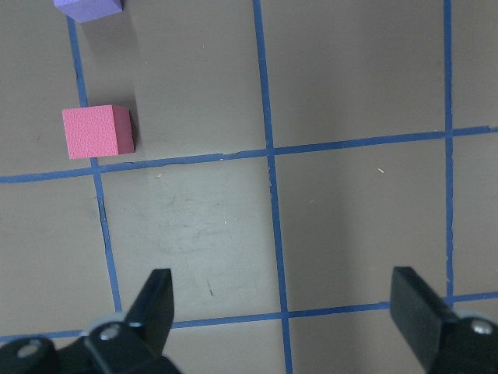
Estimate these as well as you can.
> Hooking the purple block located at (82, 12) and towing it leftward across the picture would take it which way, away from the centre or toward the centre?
away from the centre
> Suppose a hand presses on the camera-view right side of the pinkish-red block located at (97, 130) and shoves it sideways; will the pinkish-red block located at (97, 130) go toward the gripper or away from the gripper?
away from the gripper
